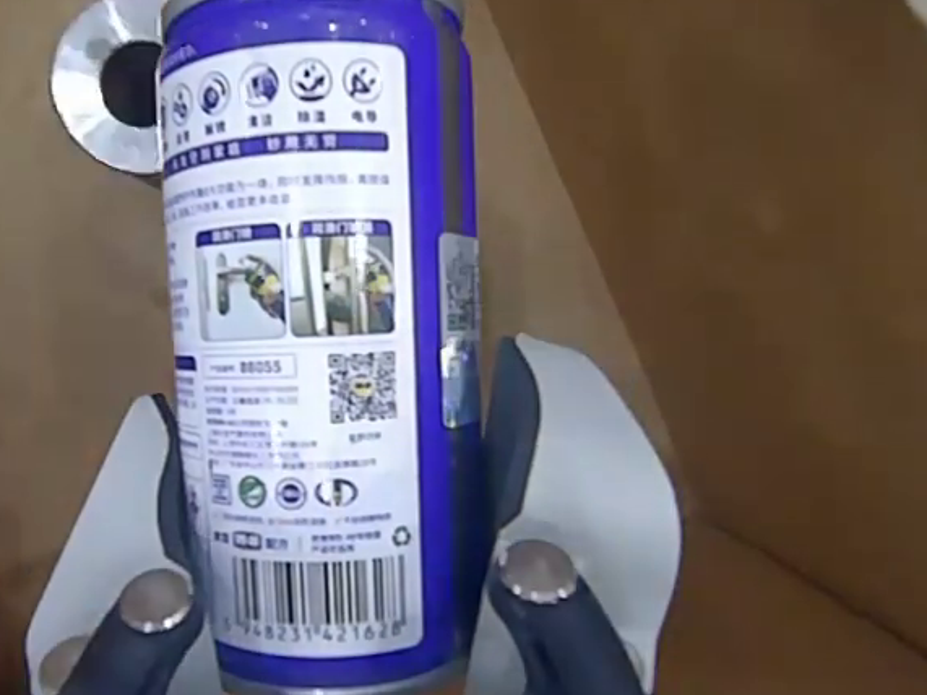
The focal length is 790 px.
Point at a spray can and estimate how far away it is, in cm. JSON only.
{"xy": [317, 207], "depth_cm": 9.5}
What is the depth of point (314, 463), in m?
0.097
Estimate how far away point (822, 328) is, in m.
0.131
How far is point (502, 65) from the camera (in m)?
0.218
